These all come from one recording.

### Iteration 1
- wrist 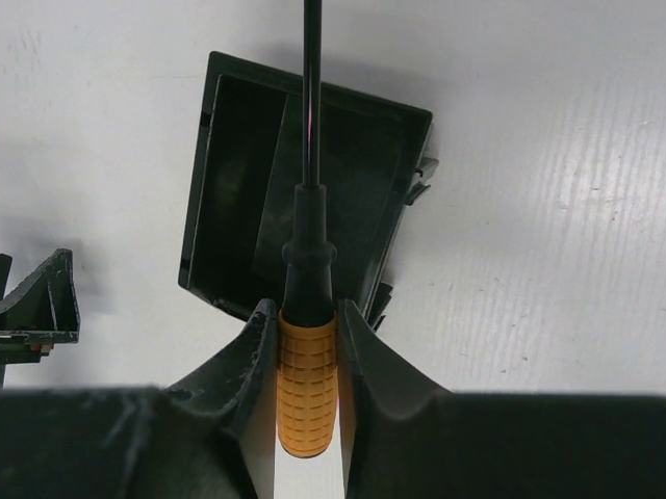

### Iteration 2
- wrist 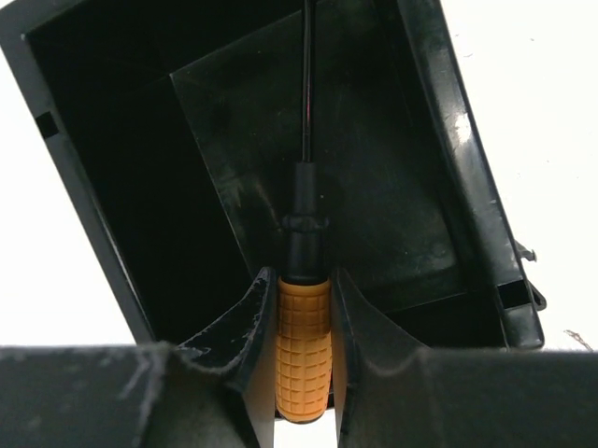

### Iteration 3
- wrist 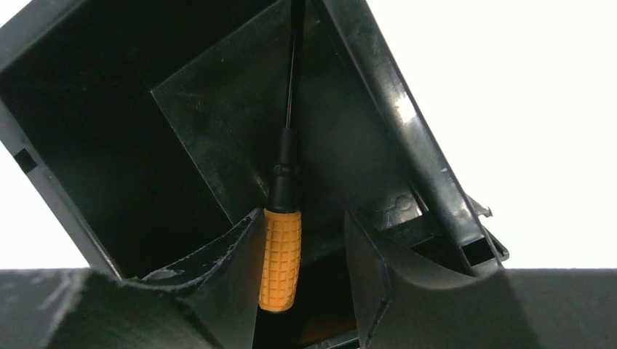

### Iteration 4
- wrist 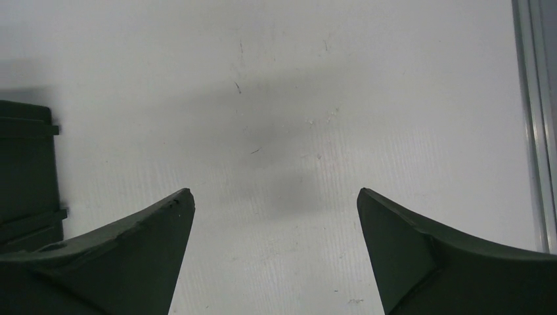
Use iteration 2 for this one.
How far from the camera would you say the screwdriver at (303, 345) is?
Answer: Maybe 13.4 centimetres.
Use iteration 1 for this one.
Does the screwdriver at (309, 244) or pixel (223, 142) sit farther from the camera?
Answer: It would be pixel (223, 142).
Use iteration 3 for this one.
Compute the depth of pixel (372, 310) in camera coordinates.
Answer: Looks like 8.4 centimetres.
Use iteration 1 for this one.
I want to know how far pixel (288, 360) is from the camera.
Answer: 13.3 centimetres.
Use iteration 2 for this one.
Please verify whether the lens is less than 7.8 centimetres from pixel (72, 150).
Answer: no
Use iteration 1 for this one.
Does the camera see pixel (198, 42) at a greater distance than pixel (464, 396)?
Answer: yes
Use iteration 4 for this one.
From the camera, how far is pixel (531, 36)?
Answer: Depth: 29.8 centimetres.
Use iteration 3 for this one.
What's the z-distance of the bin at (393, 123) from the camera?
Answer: I'd estimate 9.3 centimetres.
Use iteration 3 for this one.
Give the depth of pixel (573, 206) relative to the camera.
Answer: Estimated at 16.0 centimetres.
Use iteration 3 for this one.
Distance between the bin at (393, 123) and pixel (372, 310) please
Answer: I'd say 5.3 centimetres.
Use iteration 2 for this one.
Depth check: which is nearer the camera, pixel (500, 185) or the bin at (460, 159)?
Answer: The bin at (460, 159) is the nearer one.
